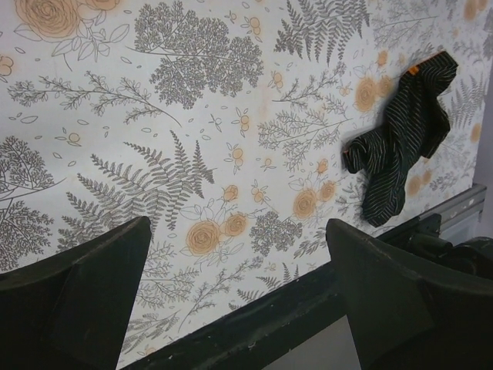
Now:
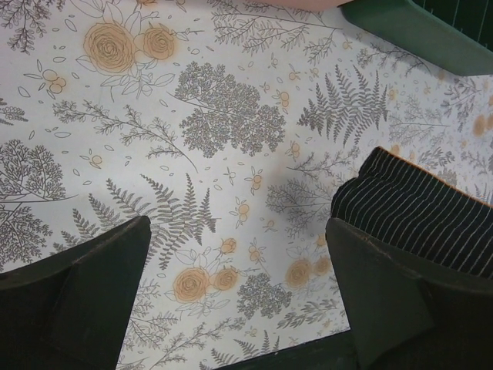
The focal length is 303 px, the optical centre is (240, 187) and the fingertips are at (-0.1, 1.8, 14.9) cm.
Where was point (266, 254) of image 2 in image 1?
[269, 193]
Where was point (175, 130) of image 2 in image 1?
[146, 87]
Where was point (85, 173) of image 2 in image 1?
[66, 154]
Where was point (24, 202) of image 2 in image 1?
[15, 197]
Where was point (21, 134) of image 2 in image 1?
out of view
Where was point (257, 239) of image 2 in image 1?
[258, 180]
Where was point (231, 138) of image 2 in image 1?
[207, 82]
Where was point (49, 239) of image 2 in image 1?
[53, 227]
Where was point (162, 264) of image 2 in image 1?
[170, 225]
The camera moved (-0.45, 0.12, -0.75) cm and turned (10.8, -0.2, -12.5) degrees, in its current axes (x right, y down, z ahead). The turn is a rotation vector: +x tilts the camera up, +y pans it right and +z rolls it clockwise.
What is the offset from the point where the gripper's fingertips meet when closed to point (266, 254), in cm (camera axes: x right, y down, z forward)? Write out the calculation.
In image 1: (269, 193)
Lens distortion: small
With the camera's turn undone = (269, 193) rotated by (-10.8, 0.2, 12.5) degrees = (262, 257)
Parallax in x = 262 - 266 = -4 px, too small to triangulate
Estimated depth ≈ 36.2 cm
Right of the camera = (x - centre x) · depth / focal length = (266 - 240) · 36.2 / 303 = 3.1 cm
Down from the camera = (y - centre y) · depth / focal length = (254 - 187) · 36.2 / 303 = 8.0 cm
Offset = (right, down, depth) - fingertips = (3.1, 8.0, 36.2) - (-0.1, 1.8, 14.9) = (3.2, 6.2, 21.3) cm
Would the fingertips close on that exact spot? no
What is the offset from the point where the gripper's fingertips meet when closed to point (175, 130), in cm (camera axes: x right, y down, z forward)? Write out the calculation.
In image 1: (146, 87)
Lens distortion: small
With the camera's turn undone = (146, 87) rotated by (-10.8, 0.2, 12.5) degrees = (168, 130)
Parallax in x = 168 - 175 = -7 px, too small to triangulate
Estimated depth ≈ 28.4 cm
Right of the camera = (x - centre x) · depth / focal length = (175 - 240) · 28.4 / 303 = -6.1 cm
Down from the camera = (y - centre y) · depth / focal length = (130 - 187) · 28.4 / 303 = -5.3 cm
Offset = (right, down, depth) - fingertips = (-6.1, -5.3, 28.4) - (-0.1, 1.8, 14.9) = (-6.0, -7.1, 13.5) cm
Would the fingertips close on that exact spot? no
